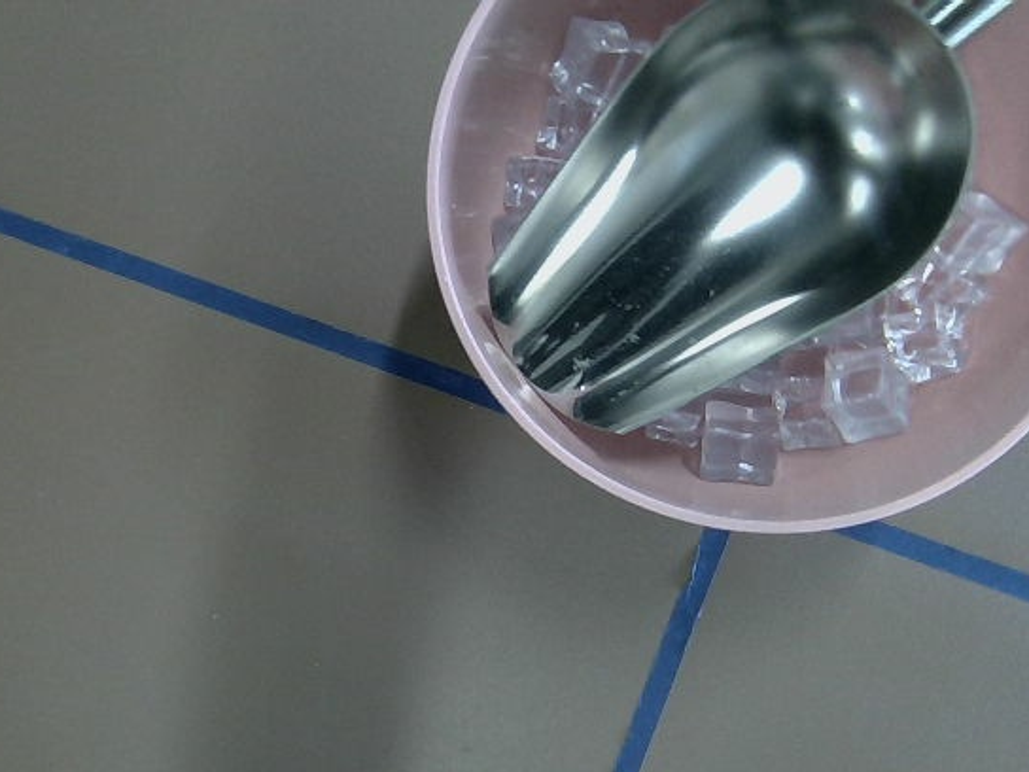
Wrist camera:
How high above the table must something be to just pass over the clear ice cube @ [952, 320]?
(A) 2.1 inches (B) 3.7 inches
A
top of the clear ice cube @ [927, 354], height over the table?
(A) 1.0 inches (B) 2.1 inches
B
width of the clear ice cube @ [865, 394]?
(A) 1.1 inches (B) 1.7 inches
A
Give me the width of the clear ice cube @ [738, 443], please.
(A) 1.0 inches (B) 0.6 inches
A
